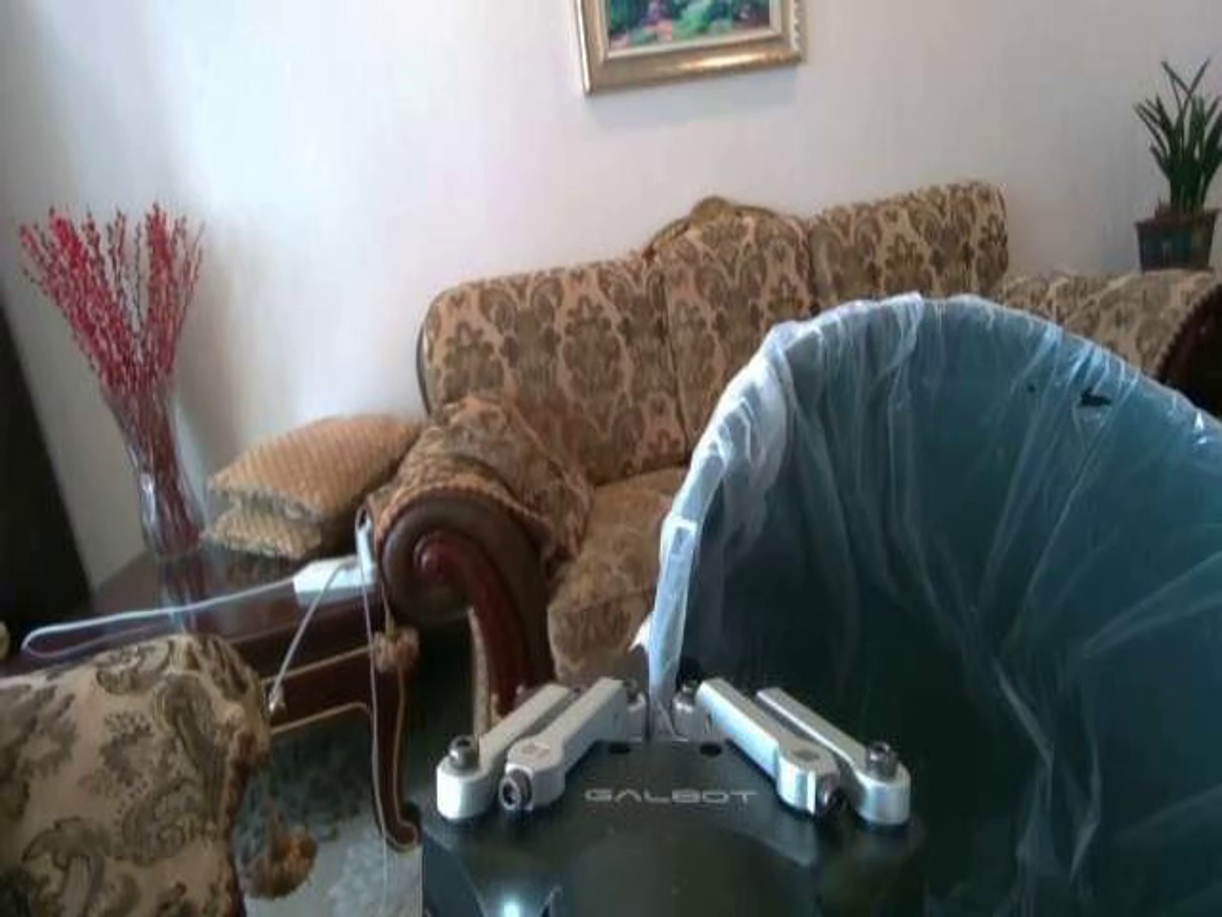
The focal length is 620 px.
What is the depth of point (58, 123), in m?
1.808
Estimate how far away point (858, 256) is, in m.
2.097
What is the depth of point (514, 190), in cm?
212.4
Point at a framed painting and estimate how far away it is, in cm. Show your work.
Position in the image: (638, 42)
Endpoints: (581, 45), (800, 45)
Apparent size = 800 - 581 = 219 px
Actual size ≈ 81.2 cm
Depth = focal length · actual size / apparent size = 620 · 81.2 / 219 = 229.9 cm
